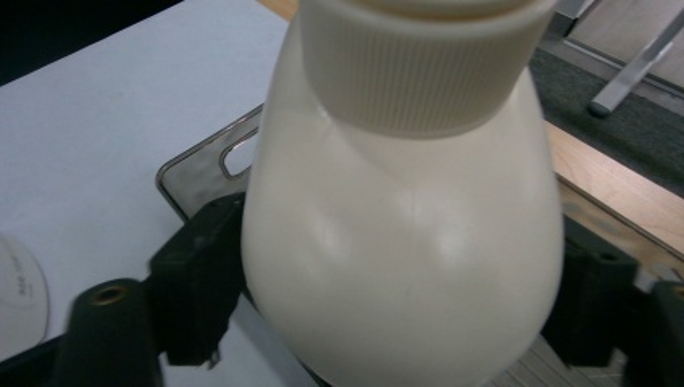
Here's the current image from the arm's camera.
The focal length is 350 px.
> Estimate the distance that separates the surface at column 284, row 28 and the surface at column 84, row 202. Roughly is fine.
about 249 millimetres
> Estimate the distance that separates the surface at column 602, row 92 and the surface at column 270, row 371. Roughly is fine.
about 1399 millimetres
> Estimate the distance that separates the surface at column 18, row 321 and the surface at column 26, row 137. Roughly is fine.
about 175 millimetres
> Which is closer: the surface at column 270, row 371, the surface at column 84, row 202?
the surface at column 270, row 371
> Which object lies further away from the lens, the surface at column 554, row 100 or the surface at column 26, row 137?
the surface at column 554, row 100
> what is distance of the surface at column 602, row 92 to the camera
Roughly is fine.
about 1161 millimetres
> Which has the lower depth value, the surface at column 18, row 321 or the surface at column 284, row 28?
the surface at column 18, row 321
